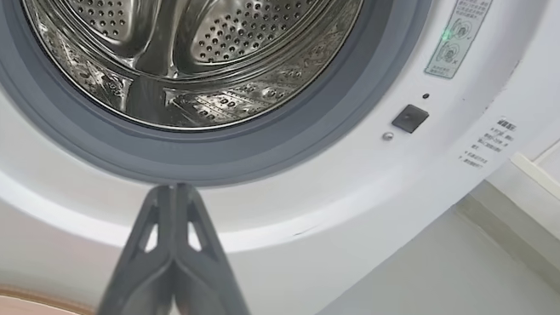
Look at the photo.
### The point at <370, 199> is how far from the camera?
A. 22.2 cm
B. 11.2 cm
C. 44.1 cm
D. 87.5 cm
C.

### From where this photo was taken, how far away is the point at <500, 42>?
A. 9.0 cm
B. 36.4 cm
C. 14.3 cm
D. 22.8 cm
B.

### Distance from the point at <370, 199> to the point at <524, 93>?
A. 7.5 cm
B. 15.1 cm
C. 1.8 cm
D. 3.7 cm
B.

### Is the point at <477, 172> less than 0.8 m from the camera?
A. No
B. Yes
B.

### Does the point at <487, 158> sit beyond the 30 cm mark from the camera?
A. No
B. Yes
B.

